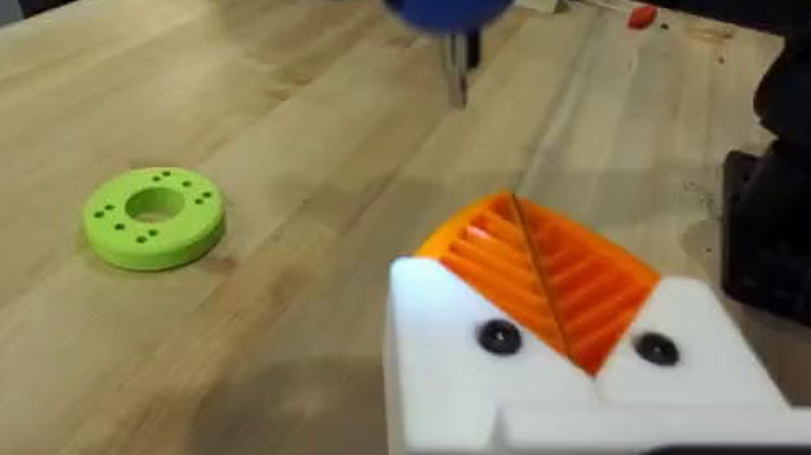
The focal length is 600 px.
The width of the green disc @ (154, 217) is 8.4 cm.
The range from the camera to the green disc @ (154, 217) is 41.4 cm.
